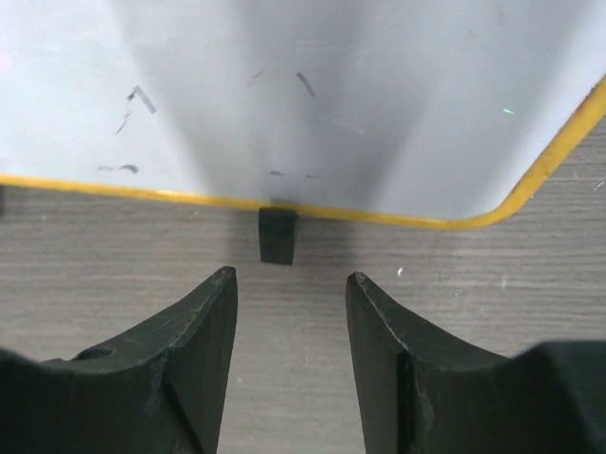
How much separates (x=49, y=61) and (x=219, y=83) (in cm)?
4.4

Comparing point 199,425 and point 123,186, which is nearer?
point 199,425

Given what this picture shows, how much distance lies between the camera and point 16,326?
0.199 meters

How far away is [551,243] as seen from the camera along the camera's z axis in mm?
171

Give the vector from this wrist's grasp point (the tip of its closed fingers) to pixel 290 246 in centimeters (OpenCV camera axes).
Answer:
(0.0, -1.3, 0.7)

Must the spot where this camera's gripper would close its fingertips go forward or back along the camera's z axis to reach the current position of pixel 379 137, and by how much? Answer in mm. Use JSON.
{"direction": "back", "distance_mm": 37}

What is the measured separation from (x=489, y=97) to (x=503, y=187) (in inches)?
1.46

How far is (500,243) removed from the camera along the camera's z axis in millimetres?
173

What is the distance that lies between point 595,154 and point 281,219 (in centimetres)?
12.8

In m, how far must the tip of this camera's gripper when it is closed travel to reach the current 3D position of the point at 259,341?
0.055

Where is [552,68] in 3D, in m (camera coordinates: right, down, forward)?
(0.053, -0.034, 0.087)

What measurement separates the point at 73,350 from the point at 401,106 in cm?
19.2

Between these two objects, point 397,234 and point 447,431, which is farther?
point 397,234

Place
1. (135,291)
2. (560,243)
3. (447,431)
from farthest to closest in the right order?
(135,291), (560,243), (447,431)

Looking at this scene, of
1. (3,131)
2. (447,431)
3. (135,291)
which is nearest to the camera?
(447,431)

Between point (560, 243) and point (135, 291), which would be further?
point (135, 291)

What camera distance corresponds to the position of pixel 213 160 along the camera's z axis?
0.426 feet

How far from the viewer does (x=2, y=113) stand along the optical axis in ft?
0.404

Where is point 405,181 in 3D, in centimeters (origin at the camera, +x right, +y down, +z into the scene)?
(3.2, -1.4, 12.7)

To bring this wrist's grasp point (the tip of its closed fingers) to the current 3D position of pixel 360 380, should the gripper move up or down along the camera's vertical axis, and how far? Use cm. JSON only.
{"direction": "down", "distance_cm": 2.6}

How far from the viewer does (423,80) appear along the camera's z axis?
0.094 m

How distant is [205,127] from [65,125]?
0.046 meters

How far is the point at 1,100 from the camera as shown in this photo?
11.9 cm

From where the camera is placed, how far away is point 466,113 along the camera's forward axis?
0.100m

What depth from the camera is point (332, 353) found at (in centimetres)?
18.7

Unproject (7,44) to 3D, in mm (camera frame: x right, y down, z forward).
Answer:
(-74, -45, 100)

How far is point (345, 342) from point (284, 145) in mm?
105
